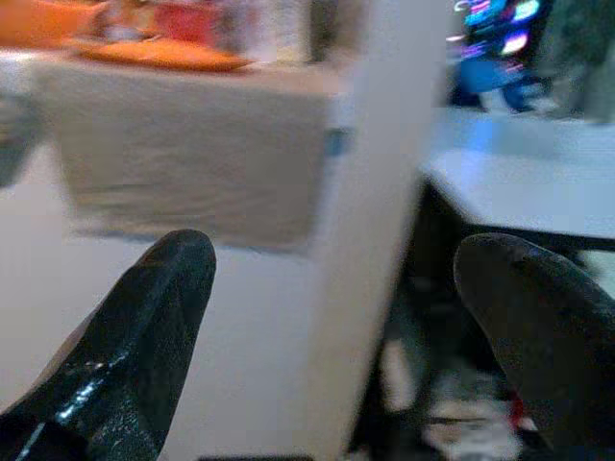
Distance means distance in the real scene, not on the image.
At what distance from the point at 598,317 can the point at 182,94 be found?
44.2 cm

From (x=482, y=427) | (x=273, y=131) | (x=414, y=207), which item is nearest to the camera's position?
(x=273, y=131)

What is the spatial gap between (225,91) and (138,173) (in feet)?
0.50

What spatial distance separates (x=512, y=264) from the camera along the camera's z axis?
82mm

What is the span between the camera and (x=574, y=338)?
0.07 metres

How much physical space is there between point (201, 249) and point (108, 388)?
4.2cm

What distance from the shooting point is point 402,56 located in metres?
0.42

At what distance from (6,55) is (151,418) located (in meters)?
0.52

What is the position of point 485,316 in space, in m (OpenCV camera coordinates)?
(0.042, 0.021, 0.093)

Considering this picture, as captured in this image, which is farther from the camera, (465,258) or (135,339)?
(465,258)

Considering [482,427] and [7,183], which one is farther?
[482,427]

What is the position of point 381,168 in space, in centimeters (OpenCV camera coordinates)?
(8.7, -7.1, 47.5)

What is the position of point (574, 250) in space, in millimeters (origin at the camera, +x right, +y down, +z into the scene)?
(265, 24, 392)

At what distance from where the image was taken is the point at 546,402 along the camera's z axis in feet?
0.24

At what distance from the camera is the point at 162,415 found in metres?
0.07

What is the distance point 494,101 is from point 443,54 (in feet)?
2.58

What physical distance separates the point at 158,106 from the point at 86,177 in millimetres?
140

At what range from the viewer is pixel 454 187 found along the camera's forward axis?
1.516 feet

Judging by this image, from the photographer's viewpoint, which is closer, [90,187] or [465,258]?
[465,258]

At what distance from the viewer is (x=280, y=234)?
0.52 metres

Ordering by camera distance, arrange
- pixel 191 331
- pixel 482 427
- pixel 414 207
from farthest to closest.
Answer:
pixel 482 427 → pixel 414 207 → pixel 191 331

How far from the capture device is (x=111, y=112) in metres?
0.44

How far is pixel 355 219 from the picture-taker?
0.51 meters
